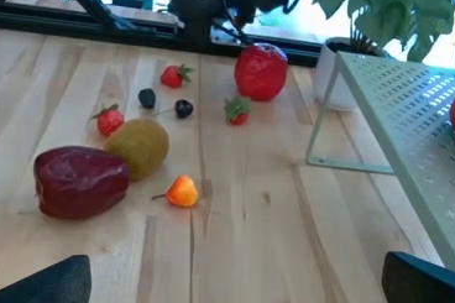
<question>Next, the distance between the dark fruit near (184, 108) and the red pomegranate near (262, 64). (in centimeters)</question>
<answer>13.6 cm.</answer>
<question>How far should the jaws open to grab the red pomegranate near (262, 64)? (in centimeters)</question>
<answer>7.6 cm.</answer>
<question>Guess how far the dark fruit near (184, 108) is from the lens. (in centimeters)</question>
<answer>53.0 cm.</answer>
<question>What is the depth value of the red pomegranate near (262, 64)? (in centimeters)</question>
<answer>57.1 cm.</answer>
